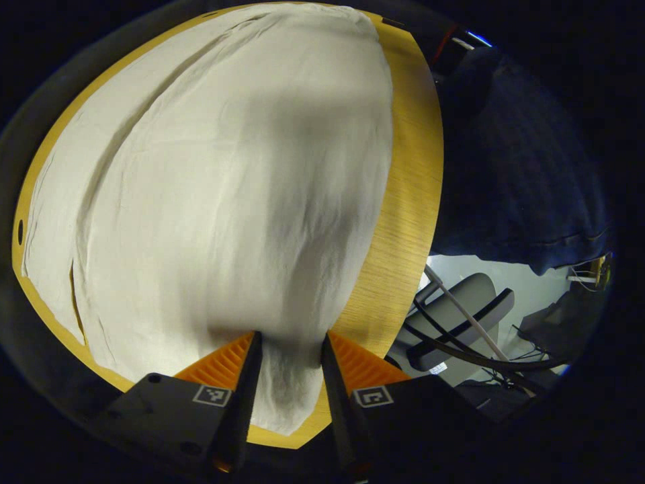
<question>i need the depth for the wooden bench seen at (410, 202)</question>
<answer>approximately 16.2 cm</answer>
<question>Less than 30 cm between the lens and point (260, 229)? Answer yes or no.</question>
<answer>yes</answer>
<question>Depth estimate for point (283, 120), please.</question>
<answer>approximately 14.4 cm</answer>
